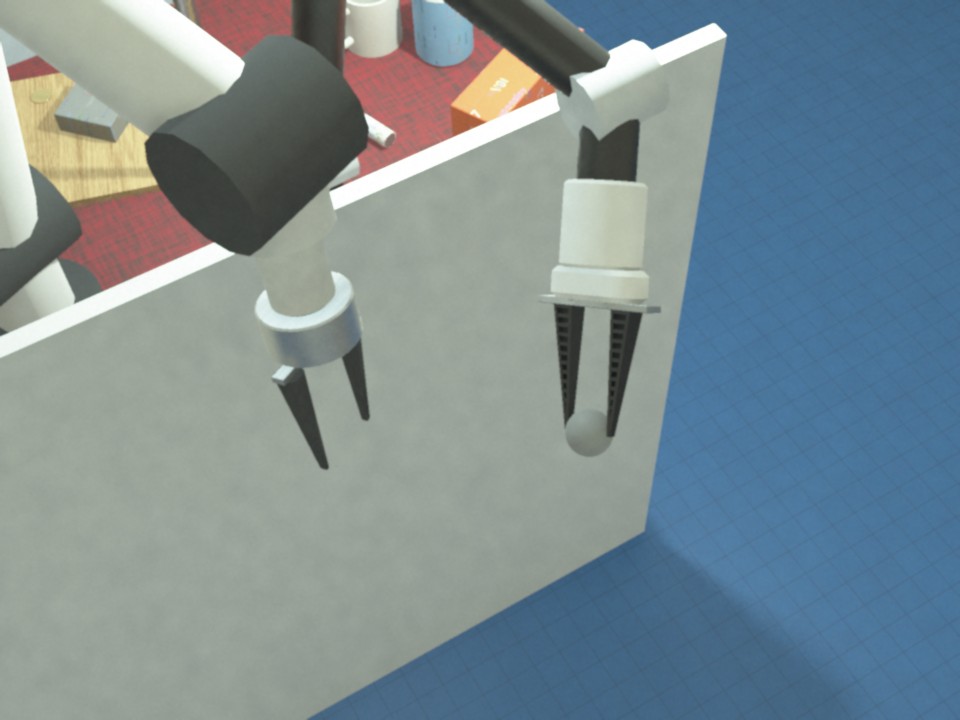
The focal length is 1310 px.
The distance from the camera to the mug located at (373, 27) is 164 centimetres.
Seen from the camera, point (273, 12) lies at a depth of 174 centimetres.
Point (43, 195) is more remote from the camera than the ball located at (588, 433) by 23 centimetres.
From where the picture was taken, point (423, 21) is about 162 centimetres away.
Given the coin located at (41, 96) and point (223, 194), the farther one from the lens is the coin located at (41, 96).
